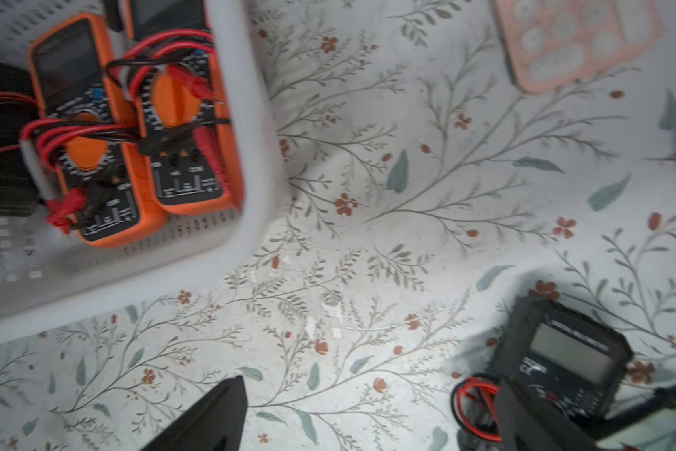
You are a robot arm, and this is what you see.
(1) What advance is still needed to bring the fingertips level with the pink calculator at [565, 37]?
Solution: ~6.7 inches
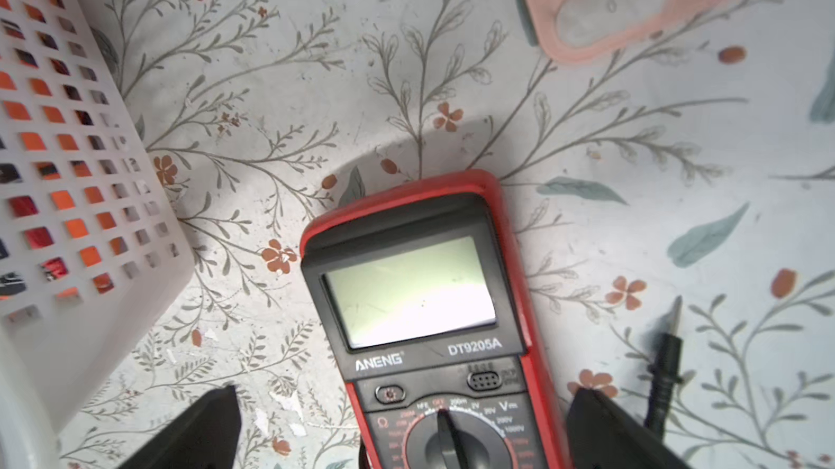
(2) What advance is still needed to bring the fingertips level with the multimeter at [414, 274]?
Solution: ~2.1 inches
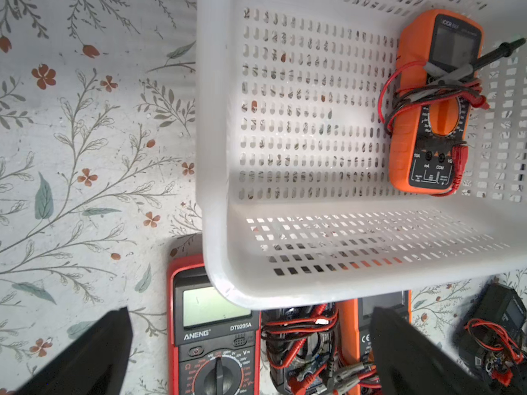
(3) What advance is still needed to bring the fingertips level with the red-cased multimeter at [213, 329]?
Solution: ~3.4 inches
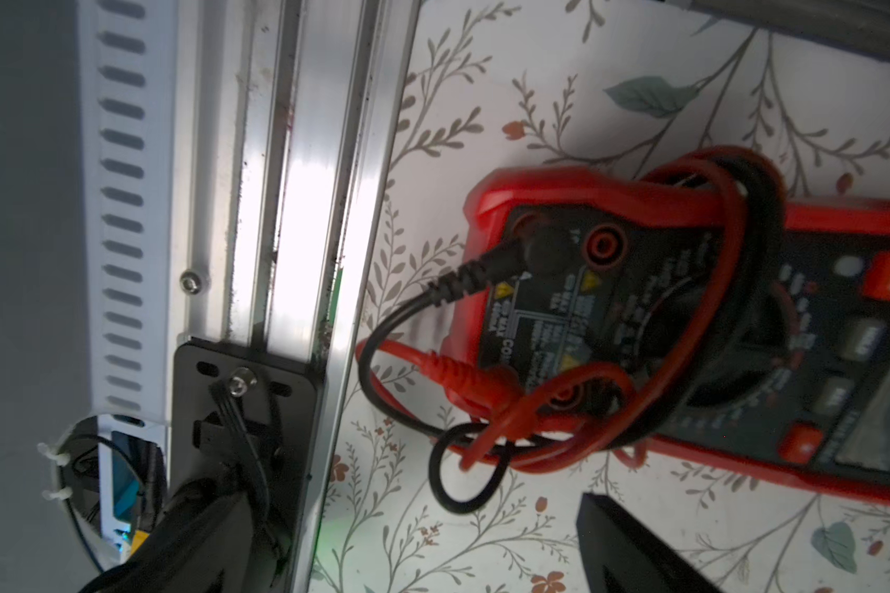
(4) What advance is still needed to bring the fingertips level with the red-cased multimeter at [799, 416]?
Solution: ~0.6 inches
